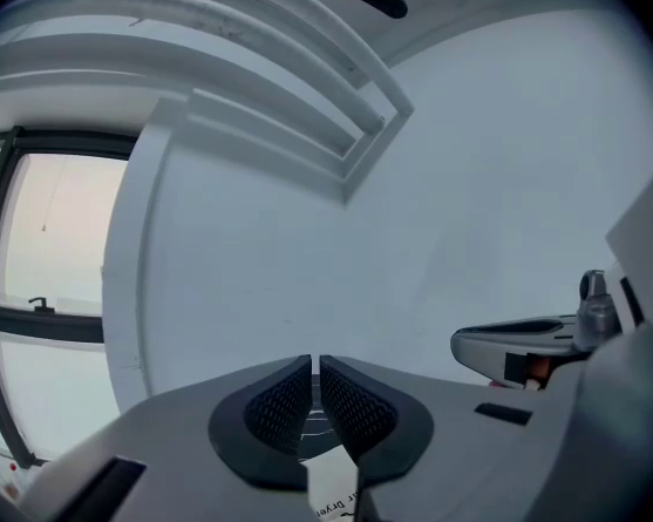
What distance separates the surface at [149, 255] from the camera?
[a] 389 mm [b] 811 mm [c] 187 mm
=> a
What distance separates the surface at [369, 277] from the camera?
[a] 343 mm [b] 889 mm [c] 213 mm [d] 552 mm
=> b
What distance separates the surface at [347, 273] from the camera?
[a] 989 mm [b] 1567 mm [c] 2484 mm [d] 624 mm
=> a
What distance separates the surface at [371, 401] from the camera?
[a] 217 mm [b] 62 mm [c] 116 mm [d] 33 mm
=> b
What distance separates the surface at [349, 185] from the camera?
[a] 612 mm [b] 1037 mm
=> b
What distance separates the surface at [247, 339] from the camera?
[a] 1148 mm [b] 2275 mm [c] 580 mm
=> c
